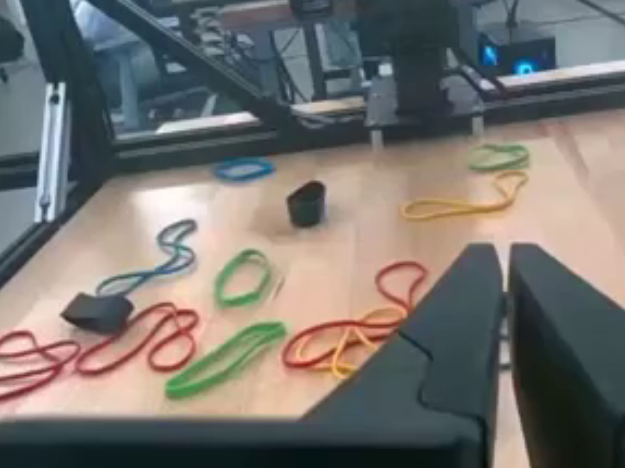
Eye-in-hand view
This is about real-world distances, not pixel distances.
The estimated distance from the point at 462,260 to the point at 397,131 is 25.6 inches.
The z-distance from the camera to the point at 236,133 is 31.4 inches.
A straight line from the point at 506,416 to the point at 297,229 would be 11.1 inches long.
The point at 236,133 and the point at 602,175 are 15.8 inches apart.
